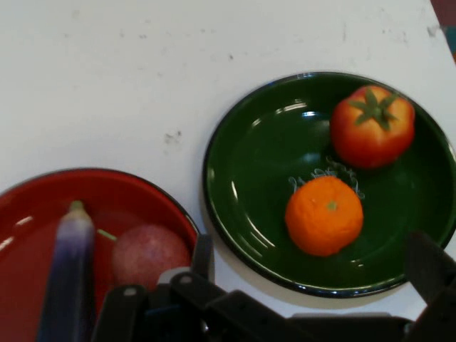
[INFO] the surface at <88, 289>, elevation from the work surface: 2.4 cm.
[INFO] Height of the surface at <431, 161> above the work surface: 1.6 cm.
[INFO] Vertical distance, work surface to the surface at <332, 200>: 5.0 cm.
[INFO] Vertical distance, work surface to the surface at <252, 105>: 2.6 cm.
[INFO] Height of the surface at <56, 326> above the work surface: 4.1 cm.
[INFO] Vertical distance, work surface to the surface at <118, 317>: 26.2 cm.
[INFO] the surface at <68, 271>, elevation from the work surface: 3.7 cm.
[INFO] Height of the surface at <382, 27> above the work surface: 0.0 cm.
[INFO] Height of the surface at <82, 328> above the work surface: 3.2 cm.
